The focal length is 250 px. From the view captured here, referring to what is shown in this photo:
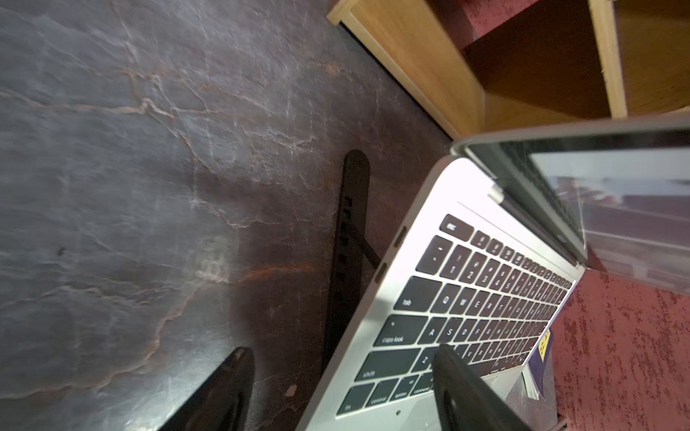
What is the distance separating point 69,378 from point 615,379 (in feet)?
2.91

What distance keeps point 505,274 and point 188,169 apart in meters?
0.20

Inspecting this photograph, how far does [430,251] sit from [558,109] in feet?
1.27

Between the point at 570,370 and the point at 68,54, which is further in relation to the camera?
the point at 570,370

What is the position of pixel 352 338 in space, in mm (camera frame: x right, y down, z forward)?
(3, 45, 98)

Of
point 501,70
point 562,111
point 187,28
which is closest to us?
point 187,28

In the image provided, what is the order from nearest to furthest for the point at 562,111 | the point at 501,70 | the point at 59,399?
the point at 59,399, the point at 562,111, the point at 501,70

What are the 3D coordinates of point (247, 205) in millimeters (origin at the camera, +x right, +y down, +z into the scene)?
(-64, -6, 163)

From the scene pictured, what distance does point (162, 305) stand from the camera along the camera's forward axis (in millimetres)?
127

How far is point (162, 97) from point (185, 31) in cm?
4.6

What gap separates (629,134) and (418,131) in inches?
10.63

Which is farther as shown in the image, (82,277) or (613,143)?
(82,277)

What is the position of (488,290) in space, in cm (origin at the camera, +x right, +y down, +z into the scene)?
(8.6, 4.2, 15.0)

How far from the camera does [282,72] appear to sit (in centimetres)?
19.5

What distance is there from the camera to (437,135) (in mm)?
353

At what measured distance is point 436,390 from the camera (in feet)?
0.31

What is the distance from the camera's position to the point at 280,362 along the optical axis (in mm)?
163

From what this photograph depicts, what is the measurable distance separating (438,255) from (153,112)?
16.3 cm

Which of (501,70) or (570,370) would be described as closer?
(501,70)

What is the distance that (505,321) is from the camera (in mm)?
191

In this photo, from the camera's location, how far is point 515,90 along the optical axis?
39.7 cm

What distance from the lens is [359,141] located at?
244mm

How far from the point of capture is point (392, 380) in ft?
0.42
